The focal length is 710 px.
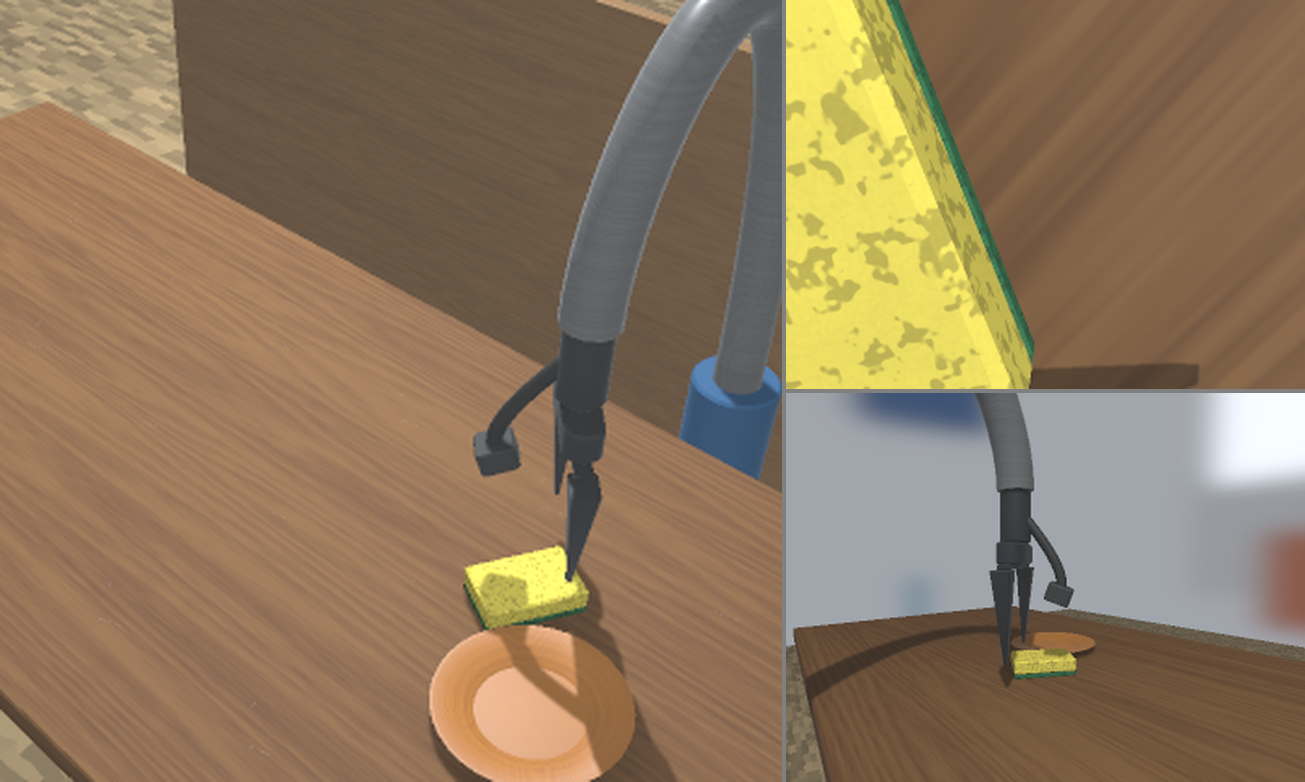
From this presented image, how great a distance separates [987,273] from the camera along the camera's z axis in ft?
0.333

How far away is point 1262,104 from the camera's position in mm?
106

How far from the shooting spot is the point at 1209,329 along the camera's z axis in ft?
0.379

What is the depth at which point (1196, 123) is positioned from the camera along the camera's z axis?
10.7 cm

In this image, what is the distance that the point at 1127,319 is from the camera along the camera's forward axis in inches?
4.56

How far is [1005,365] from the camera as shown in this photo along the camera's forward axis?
0.312 feet

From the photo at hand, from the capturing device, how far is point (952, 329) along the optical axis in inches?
3.59
